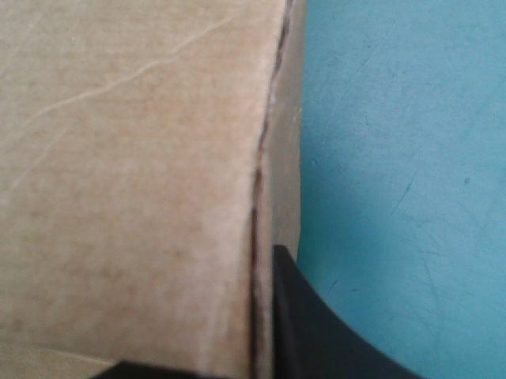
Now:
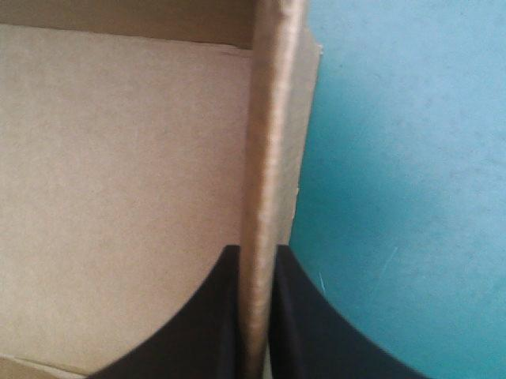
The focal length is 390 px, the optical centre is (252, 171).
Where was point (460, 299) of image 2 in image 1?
[460, 120]
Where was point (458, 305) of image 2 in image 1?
[459, 125]
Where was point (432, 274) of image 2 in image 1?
[441, 106]
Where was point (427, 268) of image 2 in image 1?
[438, 102]
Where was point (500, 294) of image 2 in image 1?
[485, 114]
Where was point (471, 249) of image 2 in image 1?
[464, 87]
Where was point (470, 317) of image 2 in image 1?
[467, 132]
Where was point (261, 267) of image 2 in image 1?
moved
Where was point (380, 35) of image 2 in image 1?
out of view
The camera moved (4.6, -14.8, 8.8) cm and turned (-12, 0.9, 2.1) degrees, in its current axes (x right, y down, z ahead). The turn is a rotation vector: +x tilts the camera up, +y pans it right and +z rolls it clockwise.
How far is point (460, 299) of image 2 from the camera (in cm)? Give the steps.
In image 1: (460, 120)
Lens distortion: small
Corrected for the turn = (460, 120) rotated by (12, -0.9, -2.1) degrees = (459, 26)
Disparity in y = 26 - 299 = -273 px
Pixels from centre = 26 - 171 = -145 px
Depth = (focal length * move down - pixels from centre * move ahead) / disparity = (390 * (-14.8) - (-145) * 8.8) / (-273) = (-5772 - (-1276)) / (-273) = -4496 / (-273) = 16.5 cm
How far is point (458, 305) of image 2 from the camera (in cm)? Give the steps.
In image 1: (459, 125)
Lens distortion: small
Corrected for the turn = (459, 125) rotated by (12, -0.9, -2.1) degrees = (458, 32)
Disparity in y = 32 - 305 = -273 px
Pixels from centre = 32 - 171 = -139 px
Depth = (focal length * move down - pixels from centre * move ahead) / disparity = (390 * (-14.8) - (-139) * 8.8) / (-273) = (-5772 - (-1223.2)) / (-273) = -4548.8 / (-273) = 16.7 cm
